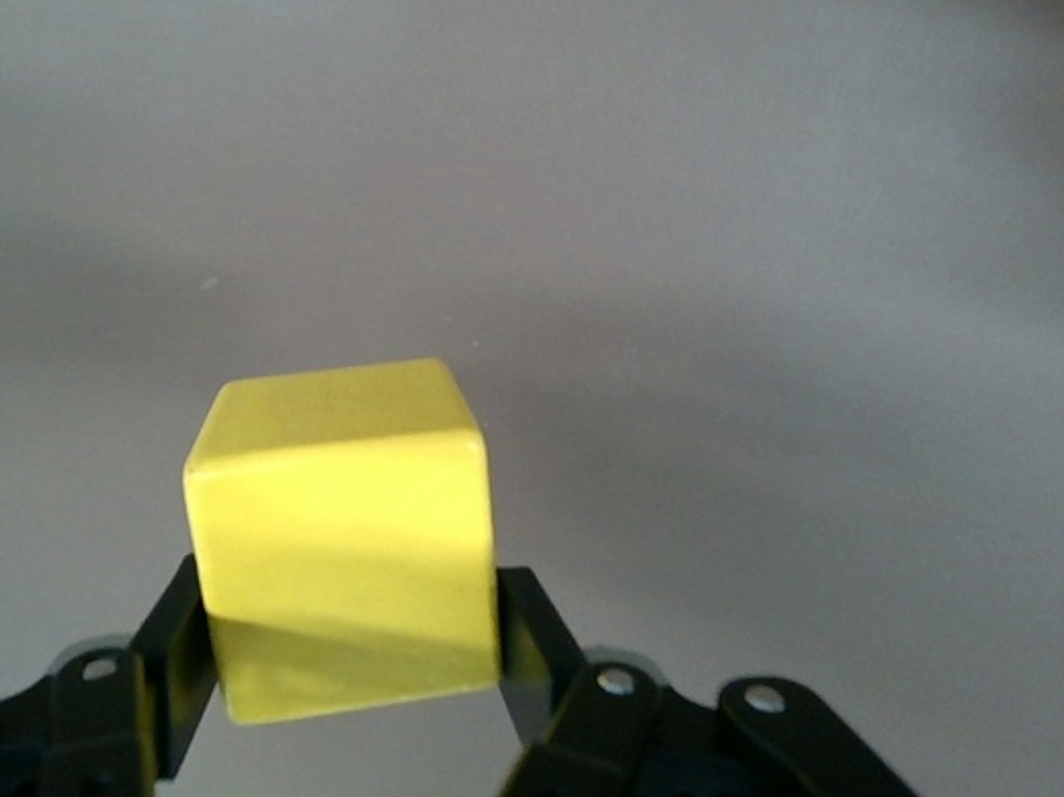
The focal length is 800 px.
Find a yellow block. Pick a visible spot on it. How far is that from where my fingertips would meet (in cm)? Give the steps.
Where the fingertips would meet: at (369, 601), depth: about 16.4 cm
Yellow block: at (337, 484), depth: about 12.7 cm
Ahead = object depth - fingertip depth = 12.7 - 16.4 = -3.7 cm
Right of the fingertips: about -0.3 cm
Down from the fingertips: about -3.2 cm
Distance = sqrt(ahead^2 + right^2 + down^2) = sqrt((-3.7)^2 + (-0.3)^2 + (-3.2)^2) = 4.9 cm
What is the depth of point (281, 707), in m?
0.13
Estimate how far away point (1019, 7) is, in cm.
27.9
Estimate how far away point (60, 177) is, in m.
0.31
